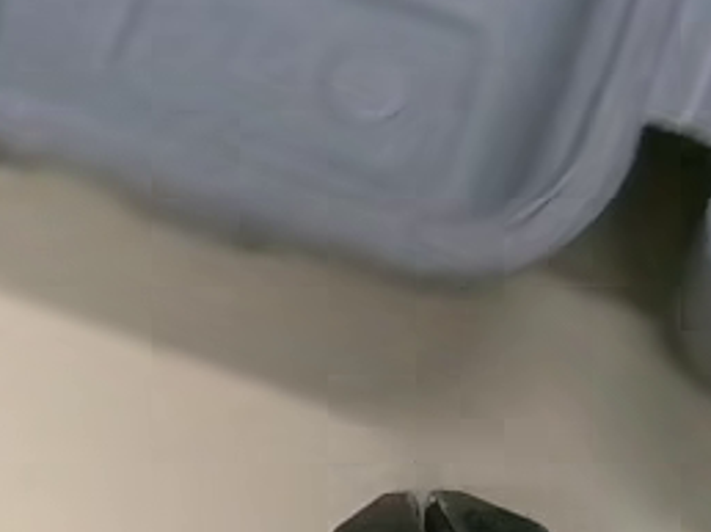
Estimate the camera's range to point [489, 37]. Point [489, 37] sits about 103 mm away.
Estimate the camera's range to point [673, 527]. Point [673, 527] sits about 99 mm away.
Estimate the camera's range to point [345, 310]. Point [345, 310] sits about 102 mm away.
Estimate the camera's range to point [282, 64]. Point [282, 64] sits about 103 mm away.
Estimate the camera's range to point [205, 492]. Point [205, 492] sits about 99 mm away.
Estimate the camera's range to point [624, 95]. Point [624, 95] sits about 96 mm away.
